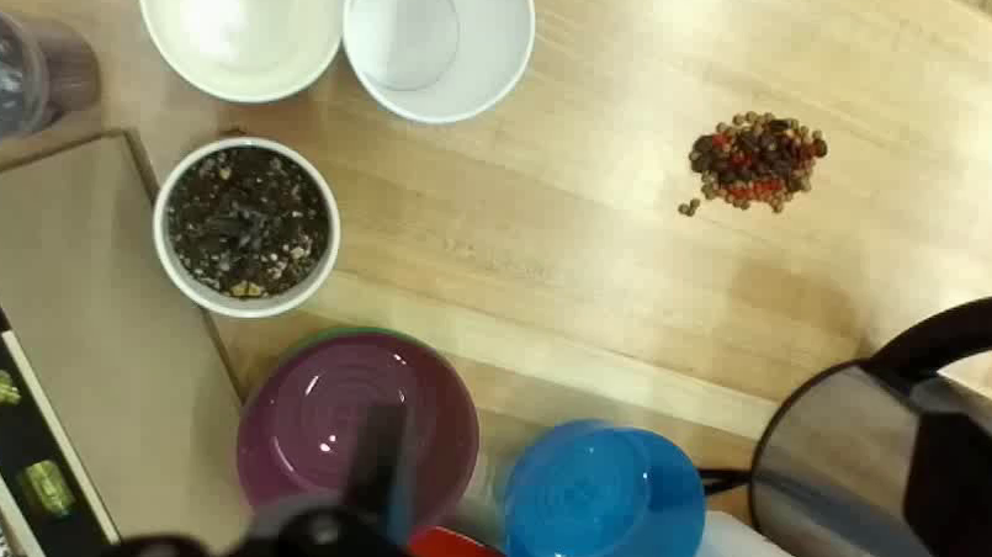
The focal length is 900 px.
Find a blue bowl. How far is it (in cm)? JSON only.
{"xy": [601, 483], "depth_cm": 55.1}
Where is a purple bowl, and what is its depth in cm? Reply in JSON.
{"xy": [361, 370], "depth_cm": 48.1}
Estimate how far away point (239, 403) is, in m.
0.468
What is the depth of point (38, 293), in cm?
42.7
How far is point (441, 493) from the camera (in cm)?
48.0
